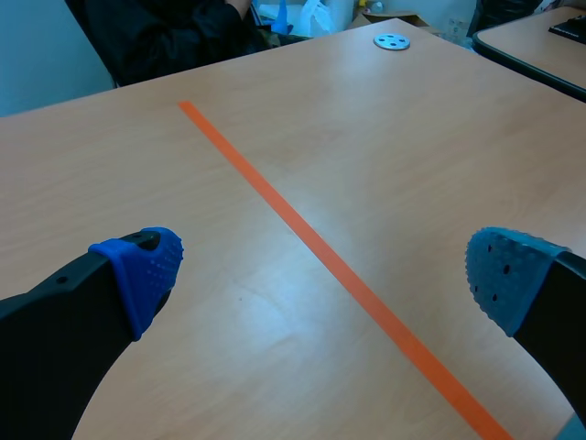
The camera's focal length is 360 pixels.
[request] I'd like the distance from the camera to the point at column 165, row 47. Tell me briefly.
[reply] The point at column 165, row 47 has a depth from the camera of 0.759 m.
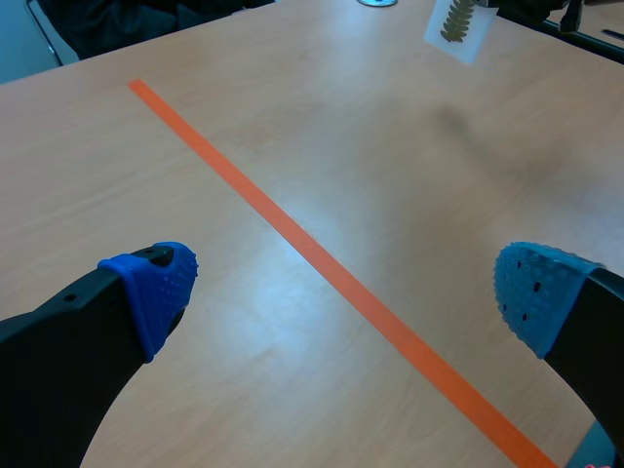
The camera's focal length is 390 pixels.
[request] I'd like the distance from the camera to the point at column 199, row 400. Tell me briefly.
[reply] The point at column 199, row 400 has a depth from the camera of 0.261 m.
